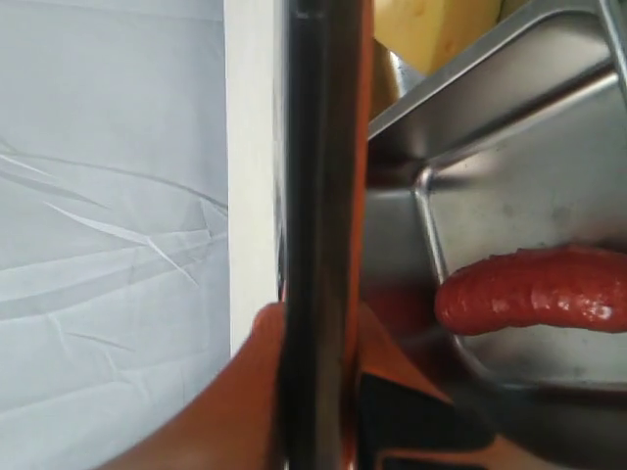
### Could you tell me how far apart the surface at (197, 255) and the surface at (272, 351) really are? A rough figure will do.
52 centimeters

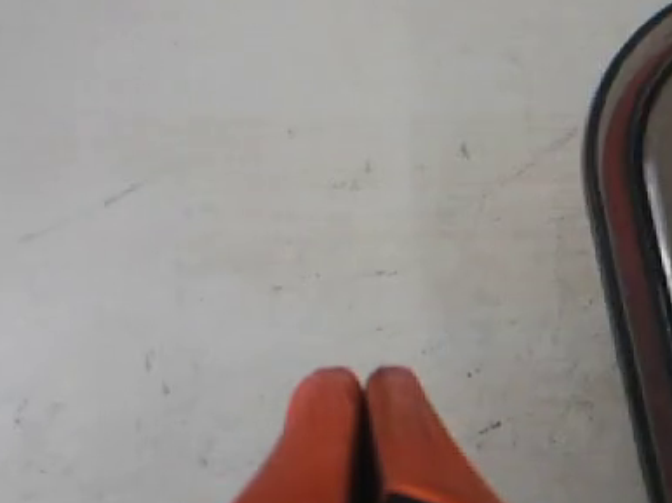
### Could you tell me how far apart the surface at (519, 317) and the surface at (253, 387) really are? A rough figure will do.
8 centimeters

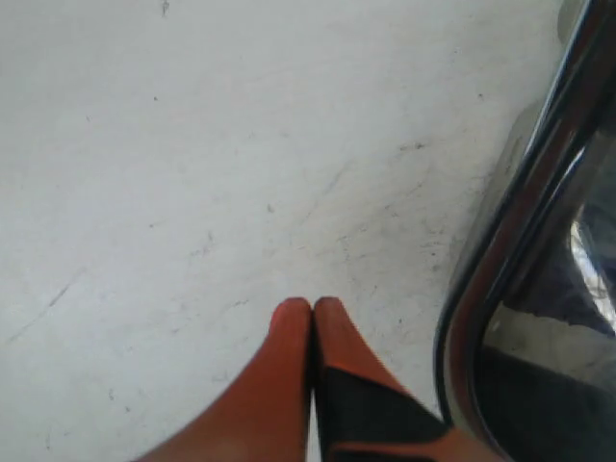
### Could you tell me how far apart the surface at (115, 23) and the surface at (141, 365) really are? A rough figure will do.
14 centimeters

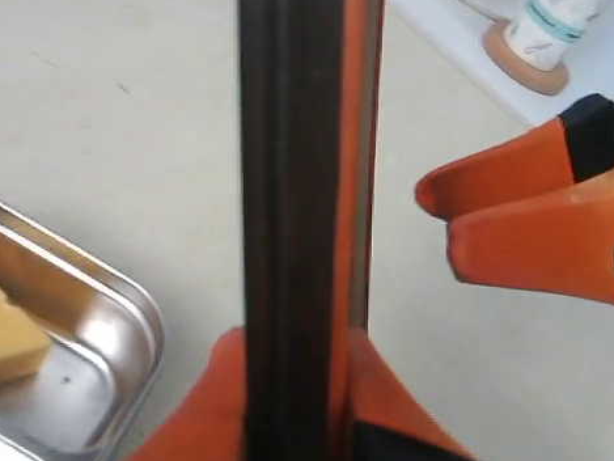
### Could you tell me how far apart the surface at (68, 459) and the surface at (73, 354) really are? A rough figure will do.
8 centimeters

